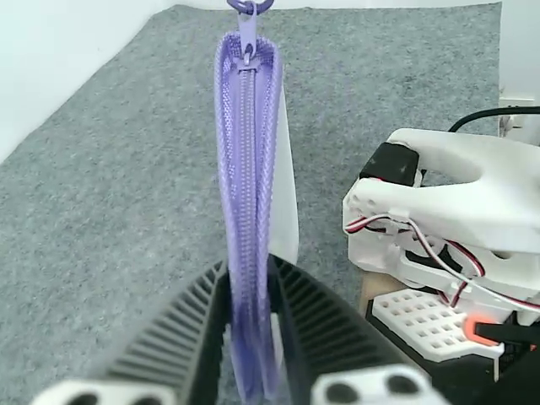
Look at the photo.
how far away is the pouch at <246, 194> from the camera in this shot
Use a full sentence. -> Relative to the camera, the pouch at <246, 194> sits at a depth of 12.2 cm.
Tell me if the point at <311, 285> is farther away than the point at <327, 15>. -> no
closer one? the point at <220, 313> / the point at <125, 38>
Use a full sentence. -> Of the point at <220, 313> and the point at <125, 38>, the shallower in depth is the point at <220, 313>.
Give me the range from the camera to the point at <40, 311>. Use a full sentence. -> Measured from the camera, the point at <40, 311> is 35.5 cm away.
